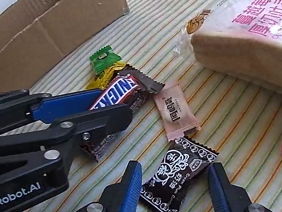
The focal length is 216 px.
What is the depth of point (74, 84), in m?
0.189
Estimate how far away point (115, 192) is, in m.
0.087
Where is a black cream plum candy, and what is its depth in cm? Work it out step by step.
Position in the image: (179, 179)
Edge pixels: (153, 210), (199, 143)
Span in pixels = √((199 - 153)² + (210 - 143)²) = 81 px
Actual span ≈ 4.8 cm
Distance = focal length · actual span / span in pixels = 216 · 4.8 / 81 = 12.8 cm
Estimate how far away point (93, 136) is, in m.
0.116
